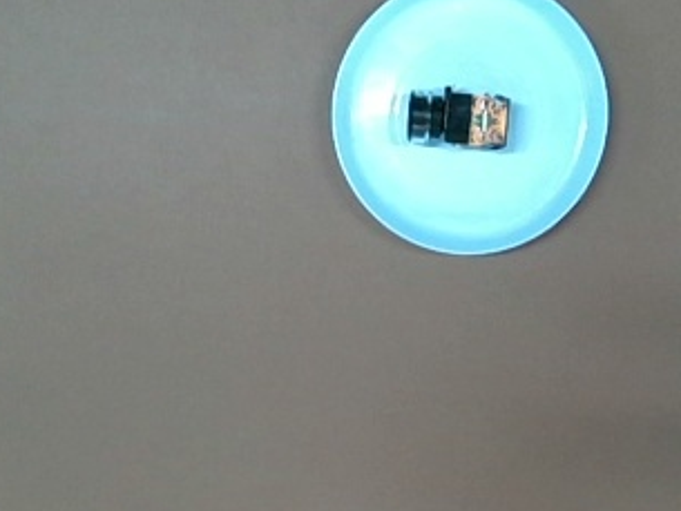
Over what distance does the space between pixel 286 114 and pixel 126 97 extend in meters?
0.115

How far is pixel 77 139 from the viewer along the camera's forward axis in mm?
649

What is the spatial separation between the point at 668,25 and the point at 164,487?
19.44 inches

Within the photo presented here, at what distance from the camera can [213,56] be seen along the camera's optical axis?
62.7 cm

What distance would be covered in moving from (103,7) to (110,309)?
212mm

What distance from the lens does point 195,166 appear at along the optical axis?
0.636 m

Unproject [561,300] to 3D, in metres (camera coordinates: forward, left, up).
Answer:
(0.602, -0.157, -0.032)

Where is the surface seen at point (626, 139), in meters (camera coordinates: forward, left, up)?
(0.585, -0.197, 0.080)

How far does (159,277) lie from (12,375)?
13.9 centimetres

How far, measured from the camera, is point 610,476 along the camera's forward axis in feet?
1.991

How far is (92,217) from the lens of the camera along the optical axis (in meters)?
0.652

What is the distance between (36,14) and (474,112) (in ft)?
1.035

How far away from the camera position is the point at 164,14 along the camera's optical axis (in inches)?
24.80

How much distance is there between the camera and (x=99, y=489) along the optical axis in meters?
0.673

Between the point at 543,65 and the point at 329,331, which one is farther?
the point at 329,331

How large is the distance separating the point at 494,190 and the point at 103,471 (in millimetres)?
363

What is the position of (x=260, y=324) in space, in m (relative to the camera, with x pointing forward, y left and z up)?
(0.640, 0.057, -0.051)

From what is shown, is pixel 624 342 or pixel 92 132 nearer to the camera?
pixel 624 342

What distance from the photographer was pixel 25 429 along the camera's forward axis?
0.678m

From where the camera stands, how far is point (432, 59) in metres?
0.595
